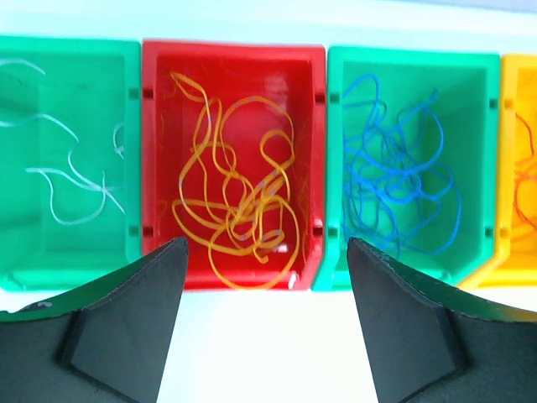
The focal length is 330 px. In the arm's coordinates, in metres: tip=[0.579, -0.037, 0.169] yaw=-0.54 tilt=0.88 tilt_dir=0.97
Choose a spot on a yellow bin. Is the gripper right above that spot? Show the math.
Yellow bin: pixel (512, 268)
Where the gripper would land: (258, 227)
Error right in the image: about 0.212 m
Error up in the image: about -0.034 m
Image right, in the arm's axes = (cos(yaw), sin(yaw)) = (cos(-0.54), sin(-0.54)) = (0.858, -0.514)
Image up, in the arm's axes = (-sin(yaw), cos(yaw)) = (0.514, 0.858)
Move = error right * image right + error up * image up = 0.212 * (0.858, -0.514) + (-0.034) * (0.514, 0.858) = (0.164, -0.138) m
Target = tip + move = (0.579, -0.037) + (0.164, -0.138) = (0.743, -0.175) m
Distance to move = sqrt(0.164^2 + (-0.138)^2) = 0.214 m
Lined up (within 0.02 m)? 0.214 >= 0.02, so no
